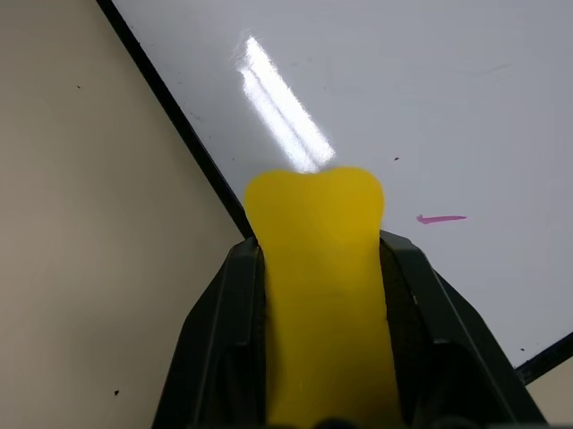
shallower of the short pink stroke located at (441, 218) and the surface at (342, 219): The surface at (342, 219)
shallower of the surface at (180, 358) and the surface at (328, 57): The surface at (180, 358)
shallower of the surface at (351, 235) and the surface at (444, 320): The surface at (444, 320)
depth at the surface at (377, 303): 8.1 cm
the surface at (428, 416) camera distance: 6.6 cm
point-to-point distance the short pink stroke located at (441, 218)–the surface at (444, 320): 5.2 cm
